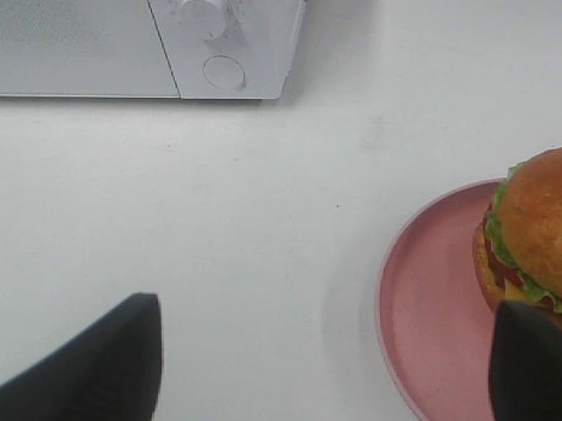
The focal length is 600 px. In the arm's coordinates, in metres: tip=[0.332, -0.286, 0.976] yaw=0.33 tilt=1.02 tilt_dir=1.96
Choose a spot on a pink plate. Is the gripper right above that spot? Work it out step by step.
Pink plate: at (429, 327)
Where the gripper would land: below the picture
Error right in the picture ≈ 0.042 m
Error up in the picture ≈ 0.111 m
Picture right, in the arm's axes = (cos(yaw), sin(yaw)) = (cos(0.33), sin(0.33)) = (0.946, 0.324)
Picture up, in the arm's axes = (-sin(yaw), cos(yaw)) = (-0.324, 0.946)
Move = error right × picture right + error up × picture up = 0.042 × (0.946, 0.324) + 0.111 × (-0.324, 0.946) = (0.004, 0.119) m
Goal = tip + move = (0.332, -0.286) + (0.004, 0.119) = (0.336, -0.167) m
Distance to move = √(0.004² + 0.119²) = 0.119 m
Lined up (within 0.02 m)? 0.119 ≥ 0.02, so no
